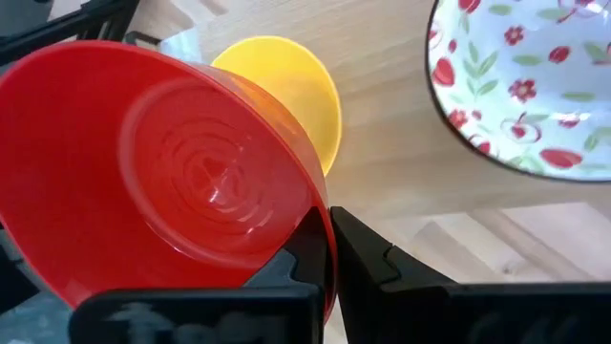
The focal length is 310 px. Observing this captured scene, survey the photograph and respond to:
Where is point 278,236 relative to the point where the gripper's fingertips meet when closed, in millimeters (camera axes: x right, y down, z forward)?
(-22, 10, 31)

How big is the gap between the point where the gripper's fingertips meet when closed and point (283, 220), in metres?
0.034

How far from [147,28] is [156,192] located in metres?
0.462

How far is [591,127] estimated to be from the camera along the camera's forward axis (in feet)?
0.474

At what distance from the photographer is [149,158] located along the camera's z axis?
139mm

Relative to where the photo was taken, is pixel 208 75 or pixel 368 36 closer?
pixel 208 75

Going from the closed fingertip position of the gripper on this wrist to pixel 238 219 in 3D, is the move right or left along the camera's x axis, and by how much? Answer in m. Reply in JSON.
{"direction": "left", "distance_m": 0.041}

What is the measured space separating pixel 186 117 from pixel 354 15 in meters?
0.162

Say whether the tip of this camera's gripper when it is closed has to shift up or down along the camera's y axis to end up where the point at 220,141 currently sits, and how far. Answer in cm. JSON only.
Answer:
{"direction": "up", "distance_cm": 3.1}

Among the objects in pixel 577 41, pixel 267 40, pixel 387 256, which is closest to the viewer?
pixel 387 256

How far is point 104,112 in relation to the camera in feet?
0.396

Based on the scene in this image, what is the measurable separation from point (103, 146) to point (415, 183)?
0.193m

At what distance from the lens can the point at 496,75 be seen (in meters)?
0.167

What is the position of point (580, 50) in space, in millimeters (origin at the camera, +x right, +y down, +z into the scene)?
(137, -60, 153)

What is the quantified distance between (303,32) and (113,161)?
0.571ft

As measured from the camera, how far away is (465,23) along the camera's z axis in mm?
156

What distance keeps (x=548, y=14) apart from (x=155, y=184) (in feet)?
0.695

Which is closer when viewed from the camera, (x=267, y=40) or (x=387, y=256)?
(x=387, y=256)

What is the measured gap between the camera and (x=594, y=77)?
0.151 m

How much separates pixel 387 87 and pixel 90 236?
20.0cm

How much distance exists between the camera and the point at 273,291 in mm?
35

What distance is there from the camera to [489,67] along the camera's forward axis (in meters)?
0.167

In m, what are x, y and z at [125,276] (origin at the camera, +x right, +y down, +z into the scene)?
(-0.077, 0.045, 0.134)

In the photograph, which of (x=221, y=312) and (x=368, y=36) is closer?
(x=221, y=312)

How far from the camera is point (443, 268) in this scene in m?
0.364

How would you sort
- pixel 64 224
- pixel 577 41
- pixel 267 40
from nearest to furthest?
pixel 64 224 → pixel 577 41 → pixel 267 40

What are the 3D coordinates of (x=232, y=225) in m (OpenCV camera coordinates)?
(-0.034, 0.025, 0.146)
